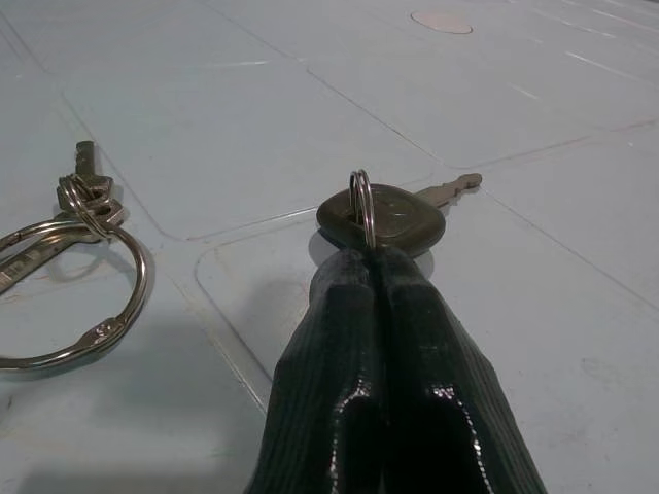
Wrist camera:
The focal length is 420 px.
At what distance from the camera does the black-headed key at (386, 216) appear? Answer in centimeters. No need to be exact. Answer: 13
quick check: the spot at pixel (631, 396) or the spot at pixel (25, 447) closer to cam? Answer: spot at pixel (25, 447)
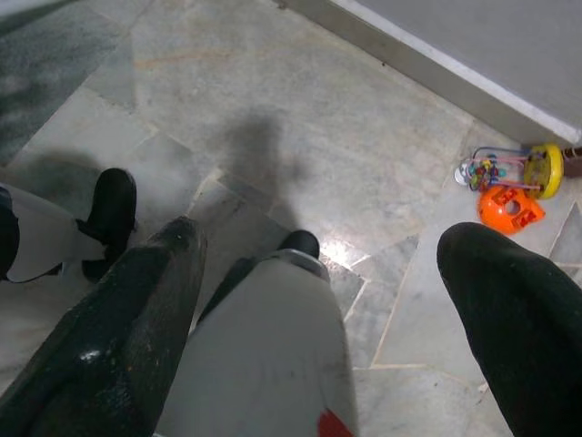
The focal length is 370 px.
At what distance from the camera does the spot at pixel (410, 361) appear? Answer in centimeters. No need to be exact. Answer: 62
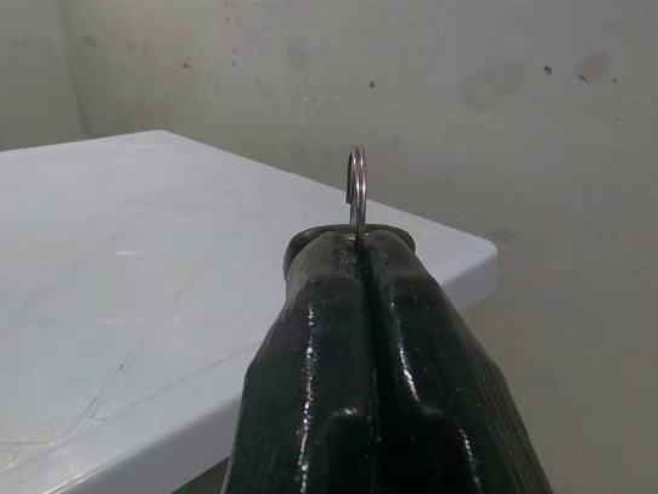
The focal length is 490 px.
At what distance from the camera does the spot at pixel (281, 319) appear? Answer in centimeters. No need to be exact. Answer: 7
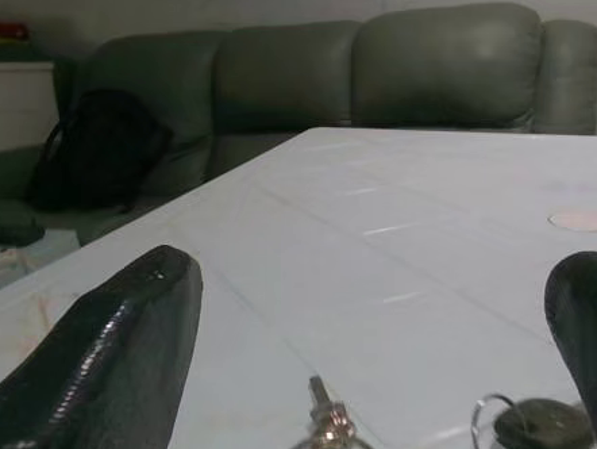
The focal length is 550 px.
At what distance from the camera does the spot at pixel (215, 235) appear? Answer in centimeters. No need to be exact. Answer: 48
